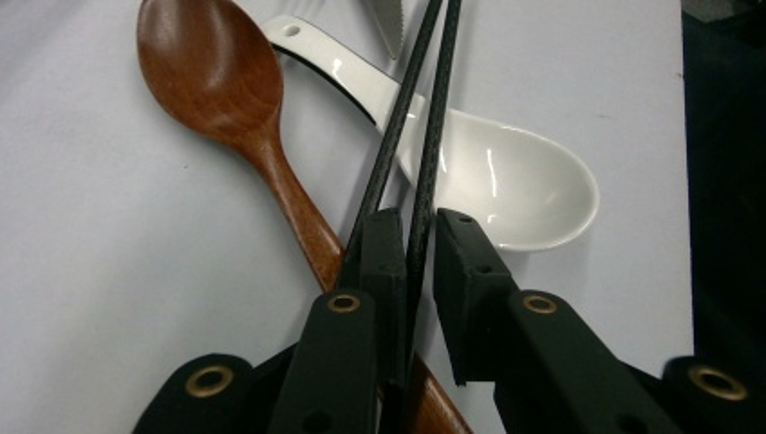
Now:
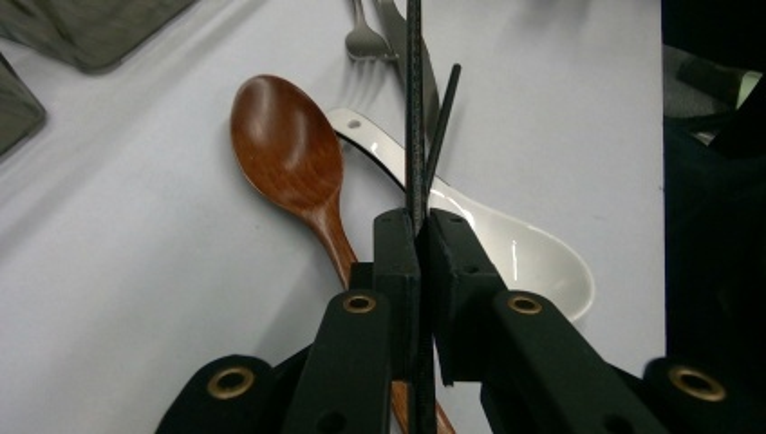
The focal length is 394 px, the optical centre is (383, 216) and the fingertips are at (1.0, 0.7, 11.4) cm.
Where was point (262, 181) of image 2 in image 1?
[186, 111]
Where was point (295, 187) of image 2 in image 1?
[227, 113]
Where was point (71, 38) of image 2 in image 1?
out of view
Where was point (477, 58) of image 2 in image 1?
out of view
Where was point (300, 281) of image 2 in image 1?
[239, 223]
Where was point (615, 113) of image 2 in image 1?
out of view
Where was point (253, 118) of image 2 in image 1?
[169, 37]
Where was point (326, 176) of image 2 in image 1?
[262, 97]
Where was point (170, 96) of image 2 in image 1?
[73, 25]
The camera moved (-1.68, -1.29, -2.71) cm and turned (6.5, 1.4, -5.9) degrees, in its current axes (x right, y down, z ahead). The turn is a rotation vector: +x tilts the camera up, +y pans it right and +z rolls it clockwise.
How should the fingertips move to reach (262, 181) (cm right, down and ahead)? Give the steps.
Same point in image 1: (186, 111)
Lens distortion: small
With the camera's turn undone = (186, 111) rotated by (-6.5, -1.4, 5.9) degrees = (189, 137)
Disparity in x = 189 − 262 = -73 px
Pixels from centre = 189 − 383 = -194 px
Depth = (focal length × move right − pixels from centre × move ahead) ÷ disparity = (394 × (-1.68) − (-194) × (-2.71)) ÷ (-73) = (-661.92 − 525.74) ÷ (-73) = -1187.66 ÷ (-73) = 16.3 cm
Right of the camera = (x − centre x) × depth ÷ focal length = (262 − 383) × 16.3 ÷ 394 = -5.0 cm
Down from the camera = (y − centre y) × depth ÷ focal length = (181 − 216) × 16.3 ÷ 394 = -1.4 cm
From the fingertips = (right, down, depth) − fingertips = (-5.0, -1.4, 16.3) − (1.0, 0.7, 11.4) = (-6.0, -2.1, 4.9) cm
Between the fingers? no
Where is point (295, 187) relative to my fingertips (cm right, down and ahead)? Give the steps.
Same point in image 1: (227, 113)
Lens distortion: small
With the camera's turn undone = (227, 113) rotated by (-6.5, -1.4, 5.9) degrees = (229, 143)
Disparity in x = 229 − 295 = -66 px
Pixels from centre = 229 − 383 = -154 px
Depth = (focal length × move right − pixels from centre × move ahead) ÷ disparity = (394 × (-1.68) − (-154) × (-2.71)) ÷ (-66) = (-661.92 − 417.34) ÷ (-66) = -1079.26 ÷ (-66) = 16.4 cm
Right of the camera = (x − centre x) × depth ÷ focal length = (295 − 383) × 16.4 ÷ 394 = -3.7 cm
Down from the camera = (y − centre y) × depth ÷ focal length = (187 − 216) × 16.4 ÷ 394 = -1.2 cm
From the fingertips = (right, down, depth) − fingertips = (-3.7, -1.2, 16.4) − (1.0, 0.7, 11.4) = (-4.7, -1.9, 5.0) cm
Between the fingers? no
